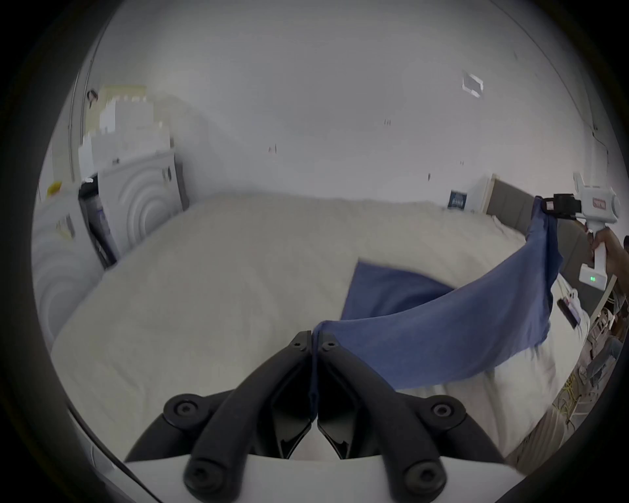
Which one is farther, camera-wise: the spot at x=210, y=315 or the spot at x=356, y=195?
The spot at x=356, y=195.
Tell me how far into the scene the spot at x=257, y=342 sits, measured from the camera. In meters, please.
0.278 m.
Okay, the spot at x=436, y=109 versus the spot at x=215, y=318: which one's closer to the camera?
The spot at x=215, y=318.
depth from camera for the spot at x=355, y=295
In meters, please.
0.373 m.
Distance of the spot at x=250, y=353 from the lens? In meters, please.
0.260 m.
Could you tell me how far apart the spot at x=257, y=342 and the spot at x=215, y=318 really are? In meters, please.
0.100 m.
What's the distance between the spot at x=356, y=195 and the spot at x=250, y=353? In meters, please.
1.026 m.
